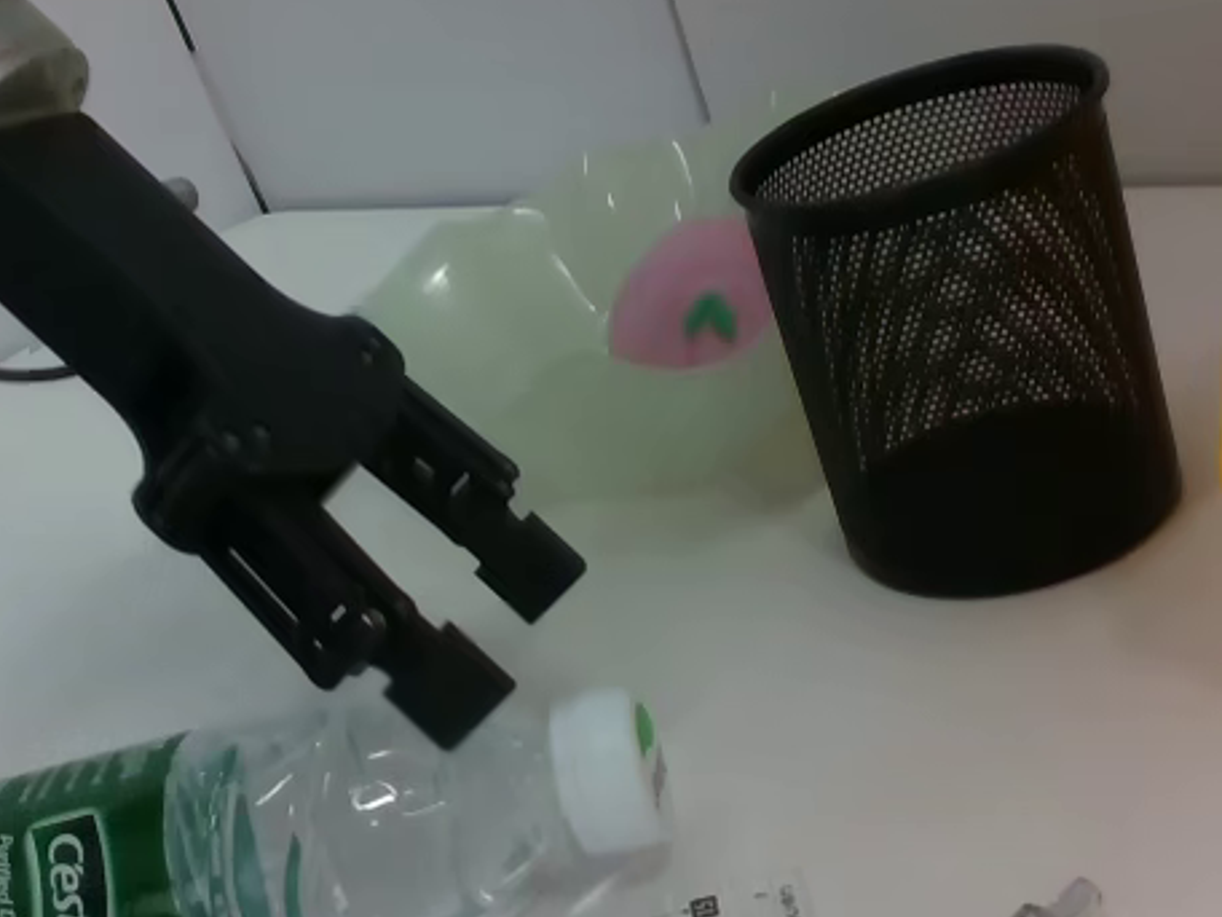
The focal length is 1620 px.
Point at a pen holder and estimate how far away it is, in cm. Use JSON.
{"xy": [936, 213], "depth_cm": 33.6}
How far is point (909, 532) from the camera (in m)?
0.385
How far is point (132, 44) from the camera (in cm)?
97.7
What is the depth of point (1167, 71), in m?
0.515
